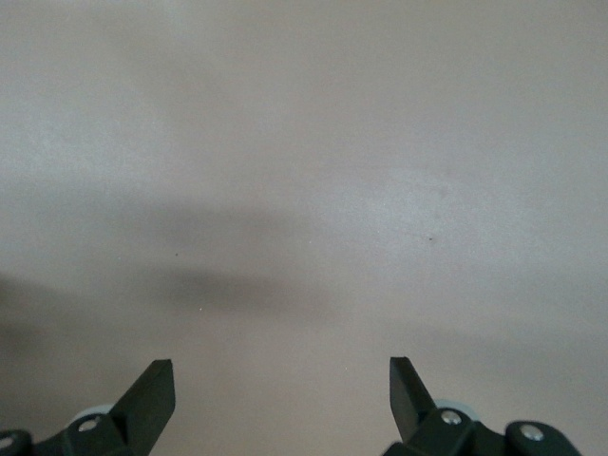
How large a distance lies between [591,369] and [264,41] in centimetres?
45.5

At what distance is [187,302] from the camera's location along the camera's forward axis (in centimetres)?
35.7

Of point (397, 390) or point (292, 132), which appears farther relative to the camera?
point (292, 132)

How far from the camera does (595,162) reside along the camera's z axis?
0.35 meters

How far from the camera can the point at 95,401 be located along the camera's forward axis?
1.180ft

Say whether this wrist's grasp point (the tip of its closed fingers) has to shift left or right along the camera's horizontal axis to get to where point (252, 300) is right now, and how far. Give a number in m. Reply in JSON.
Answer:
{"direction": "left", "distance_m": 0.042}

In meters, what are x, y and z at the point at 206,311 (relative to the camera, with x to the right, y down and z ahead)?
(-0.097, 0.080, 0.358)

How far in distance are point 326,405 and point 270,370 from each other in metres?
0.07

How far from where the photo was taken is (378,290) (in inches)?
14.16

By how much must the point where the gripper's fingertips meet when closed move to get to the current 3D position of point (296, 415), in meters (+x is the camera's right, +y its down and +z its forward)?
(0.001, 0.126, 0.201)

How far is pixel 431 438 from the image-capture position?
95 millimetres

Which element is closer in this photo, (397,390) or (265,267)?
(397,390)

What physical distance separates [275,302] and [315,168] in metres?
0.14

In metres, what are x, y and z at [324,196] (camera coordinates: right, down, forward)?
(0.017, -0.032, 0.354)

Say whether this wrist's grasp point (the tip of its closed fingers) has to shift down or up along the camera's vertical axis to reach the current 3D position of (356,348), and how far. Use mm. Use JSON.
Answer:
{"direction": "down", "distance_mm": 57}

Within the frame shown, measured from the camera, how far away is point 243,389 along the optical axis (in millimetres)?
362

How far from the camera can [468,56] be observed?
0.35m

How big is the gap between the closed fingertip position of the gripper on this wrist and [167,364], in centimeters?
4.9

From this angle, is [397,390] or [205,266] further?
[205,266]

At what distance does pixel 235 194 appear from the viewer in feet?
1.16

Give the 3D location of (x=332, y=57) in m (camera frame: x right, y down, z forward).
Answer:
(0.025, -0.163, 0.347)

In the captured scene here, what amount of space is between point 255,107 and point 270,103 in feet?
0.05

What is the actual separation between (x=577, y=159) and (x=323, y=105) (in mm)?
252

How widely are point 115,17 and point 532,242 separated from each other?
0.45 metres

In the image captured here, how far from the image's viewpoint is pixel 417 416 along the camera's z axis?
112mm
